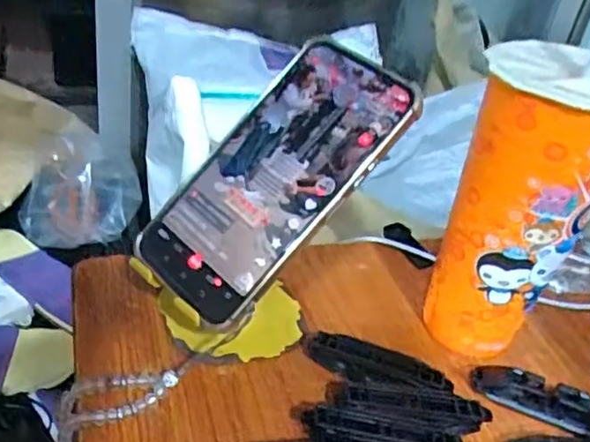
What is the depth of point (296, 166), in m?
0.34
